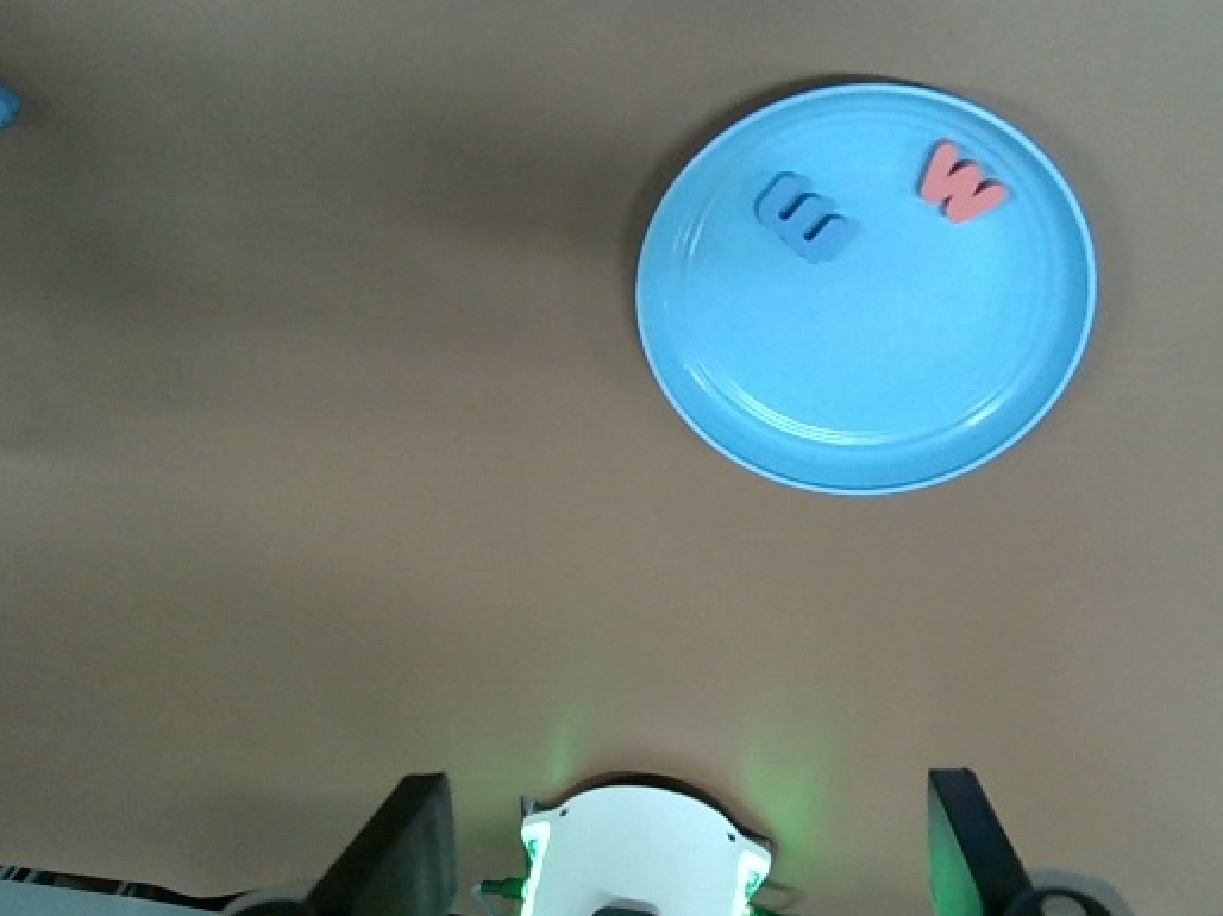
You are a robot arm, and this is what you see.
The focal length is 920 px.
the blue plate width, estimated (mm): 193
